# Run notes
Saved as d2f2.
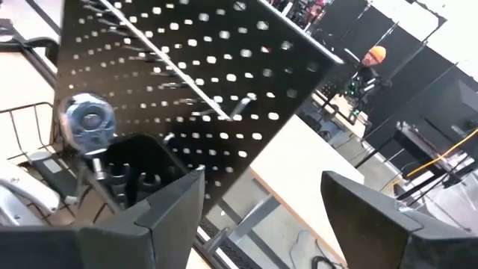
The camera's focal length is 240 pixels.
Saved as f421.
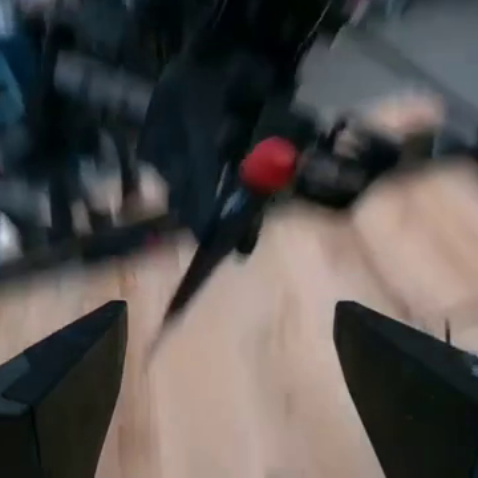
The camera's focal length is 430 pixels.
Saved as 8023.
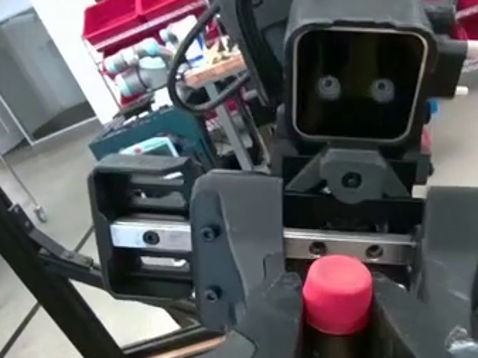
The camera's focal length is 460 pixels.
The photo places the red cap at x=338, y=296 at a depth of 85mm.
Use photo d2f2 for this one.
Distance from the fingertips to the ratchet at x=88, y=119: 150mm.
